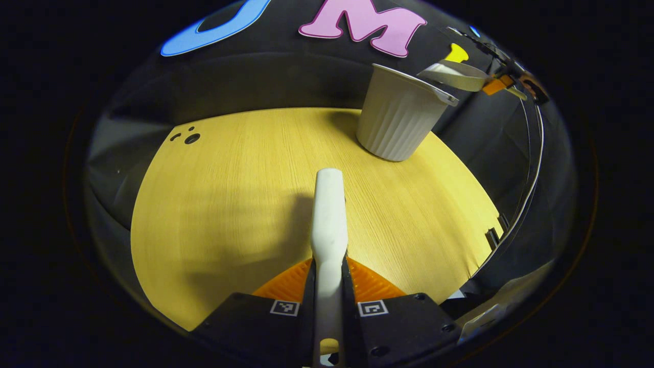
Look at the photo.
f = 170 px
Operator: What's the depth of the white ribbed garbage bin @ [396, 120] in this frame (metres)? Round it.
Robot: 0.29 metres from the camera.
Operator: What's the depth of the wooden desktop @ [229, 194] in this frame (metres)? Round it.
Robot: 0.25 metres from the camera.
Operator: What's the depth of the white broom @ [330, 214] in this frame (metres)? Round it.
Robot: 0.14 metres from the camera.
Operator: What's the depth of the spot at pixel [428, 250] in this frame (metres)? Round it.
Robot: 0.24 metres from the camera.
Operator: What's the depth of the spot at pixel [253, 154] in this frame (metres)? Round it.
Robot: 0.32 metres from the camera.
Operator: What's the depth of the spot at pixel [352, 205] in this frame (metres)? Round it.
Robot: 0.29 metres from the camera.
